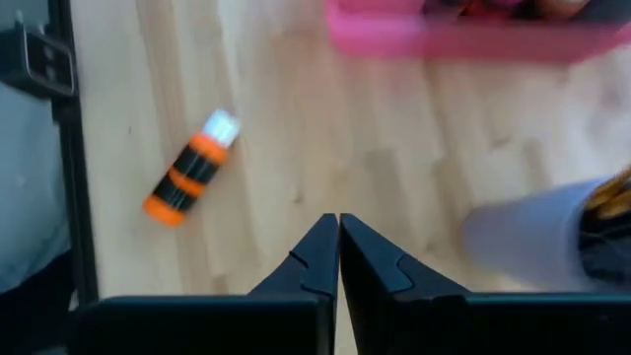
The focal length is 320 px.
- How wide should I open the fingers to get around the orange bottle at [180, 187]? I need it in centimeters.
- Around 3.1 cm, I'd say.
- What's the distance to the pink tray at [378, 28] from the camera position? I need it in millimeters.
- It's about 241 mm away.
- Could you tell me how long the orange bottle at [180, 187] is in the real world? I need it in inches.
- 4.0 in.
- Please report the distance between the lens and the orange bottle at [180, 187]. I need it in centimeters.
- It's about 25.2 cm away.
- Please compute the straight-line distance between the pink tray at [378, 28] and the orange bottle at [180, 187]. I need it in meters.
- approx 0.195 m
